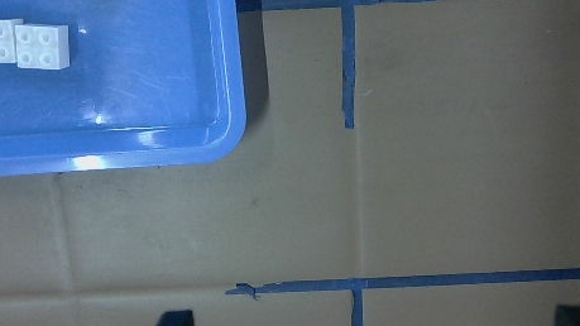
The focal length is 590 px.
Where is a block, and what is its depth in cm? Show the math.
Location: (42, 44)
Edges: (17, 46), (67, 46)
Size in pixels = 67 - 17 = 50 px
Actual size ≈ 3.6 cm
Distance from the camera = focal length * actual size / size in pixels = 590 * 3.6 / 50 = 42.5 cm
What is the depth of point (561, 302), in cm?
50.8
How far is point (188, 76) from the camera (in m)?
0.46
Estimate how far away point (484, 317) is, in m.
0.51
